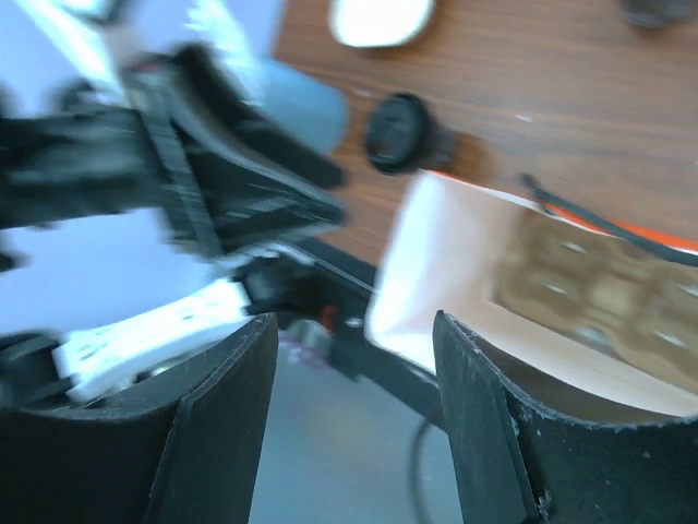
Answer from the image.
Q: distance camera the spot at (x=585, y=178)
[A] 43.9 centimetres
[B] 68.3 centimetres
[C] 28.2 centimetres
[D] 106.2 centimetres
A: [A]
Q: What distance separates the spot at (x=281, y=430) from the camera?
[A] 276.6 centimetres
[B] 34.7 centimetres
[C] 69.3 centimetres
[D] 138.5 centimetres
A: [C]
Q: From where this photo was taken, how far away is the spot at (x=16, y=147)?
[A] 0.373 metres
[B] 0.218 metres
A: [B]
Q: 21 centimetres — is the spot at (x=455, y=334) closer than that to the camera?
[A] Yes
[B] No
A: [A]
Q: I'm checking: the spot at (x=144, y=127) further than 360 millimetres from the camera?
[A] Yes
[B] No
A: [B]
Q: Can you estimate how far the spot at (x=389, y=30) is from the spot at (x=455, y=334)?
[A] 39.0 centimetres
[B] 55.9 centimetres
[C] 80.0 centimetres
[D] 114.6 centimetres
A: [B]
